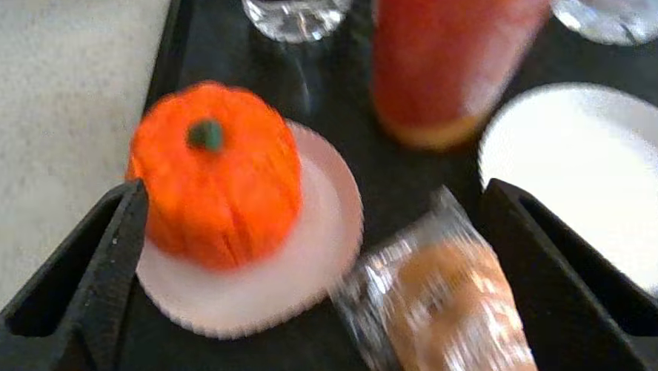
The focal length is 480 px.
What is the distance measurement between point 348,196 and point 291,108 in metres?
0.07

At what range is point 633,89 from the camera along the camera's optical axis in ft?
0.86

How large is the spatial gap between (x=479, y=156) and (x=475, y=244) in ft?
0.22

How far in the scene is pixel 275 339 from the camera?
19.6 cm

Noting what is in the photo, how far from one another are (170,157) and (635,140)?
215mm

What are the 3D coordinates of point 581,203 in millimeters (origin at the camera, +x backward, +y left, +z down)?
(-224, -112, 8)

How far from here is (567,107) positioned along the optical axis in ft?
0.81

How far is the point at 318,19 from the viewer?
0.27 meters

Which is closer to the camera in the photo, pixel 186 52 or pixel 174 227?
pixel 174 227

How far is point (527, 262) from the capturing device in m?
0.10

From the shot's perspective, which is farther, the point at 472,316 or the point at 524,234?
the point at 472,316

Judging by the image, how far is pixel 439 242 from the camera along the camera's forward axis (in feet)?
0.61

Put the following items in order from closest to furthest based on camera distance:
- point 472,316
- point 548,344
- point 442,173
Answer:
point 548,344, point 472,316, point 442,173

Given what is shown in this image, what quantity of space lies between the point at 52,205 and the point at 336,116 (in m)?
0.15

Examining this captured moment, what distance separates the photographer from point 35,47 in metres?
0.28

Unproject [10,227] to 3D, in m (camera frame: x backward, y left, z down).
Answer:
(-0.224, 0.161, 0.021)

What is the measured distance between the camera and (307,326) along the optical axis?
0.652 ft

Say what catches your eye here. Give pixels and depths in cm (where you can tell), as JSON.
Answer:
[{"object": "clear-wrapped bun", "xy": [454, 332]}, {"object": "tall red cup", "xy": [454, 34], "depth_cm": 17.9}, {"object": "black tray", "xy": [217, 34], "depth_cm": 28.5}, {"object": "empty white plate", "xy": [610, 184], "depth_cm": 22.9}]
